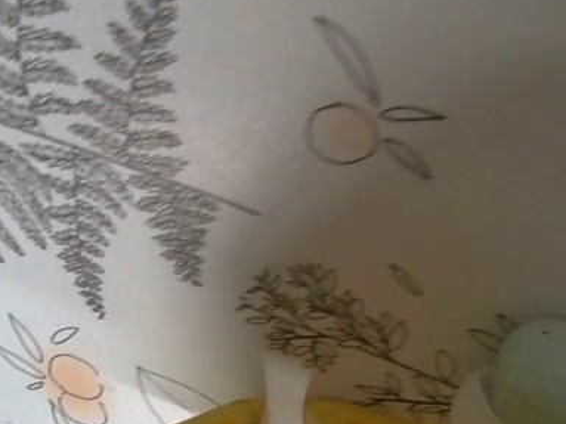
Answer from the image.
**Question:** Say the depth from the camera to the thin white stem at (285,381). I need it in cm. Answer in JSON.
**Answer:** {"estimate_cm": 9}

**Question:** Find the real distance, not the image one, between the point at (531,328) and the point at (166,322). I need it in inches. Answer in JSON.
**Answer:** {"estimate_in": 2}

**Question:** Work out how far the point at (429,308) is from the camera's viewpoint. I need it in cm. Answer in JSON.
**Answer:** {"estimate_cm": 8}

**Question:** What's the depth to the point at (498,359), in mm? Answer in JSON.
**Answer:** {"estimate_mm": 77}

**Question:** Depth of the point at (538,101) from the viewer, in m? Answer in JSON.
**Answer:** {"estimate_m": 0.06}

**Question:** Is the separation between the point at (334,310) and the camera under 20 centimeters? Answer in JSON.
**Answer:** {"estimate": true}

